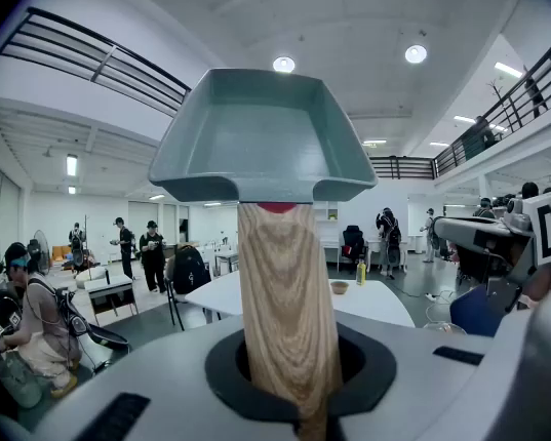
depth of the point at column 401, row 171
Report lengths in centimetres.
493 centimetres
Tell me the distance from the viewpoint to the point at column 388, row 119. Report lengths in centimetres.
555 centimetres
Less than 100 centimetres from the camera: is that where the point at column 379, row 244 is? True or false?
false
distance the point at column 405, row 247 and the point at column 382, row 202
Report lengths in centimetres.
140 centimetres
